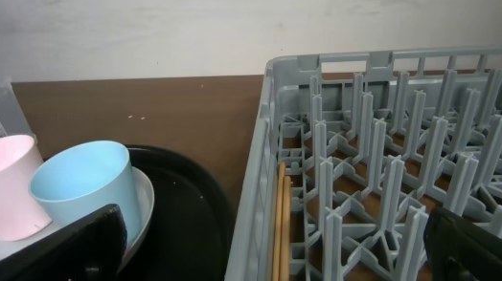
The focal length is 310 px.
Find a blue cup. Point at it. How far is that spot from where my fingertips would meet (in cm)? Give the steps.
Where the fingertips would meet: pixel (269, 222), depth ≈ 9.5 cm
Blue cup: pixel (82, 181), depth ≈ 28.4 cm
Ahead = object depth - fingertip depth = 28.4 - 9.5 = 18.9 cm
Right of the fingertips ≈ -17.2 cm
Down from the fingertips ≈ 3.2 cm
Straight-line distance = sqrt(ahead^2 + right^2 + down^2) = sqrt(18.9^2 + (-17.2)^2 + 3.2^2) = 25.8 cm
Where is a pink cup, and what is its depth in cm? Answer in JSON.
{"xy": [1, 208], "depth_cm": 27.0}
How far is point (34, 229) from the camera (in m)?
0.298
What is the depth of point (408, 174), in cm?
32.6
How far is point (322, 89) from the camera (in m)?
0.456
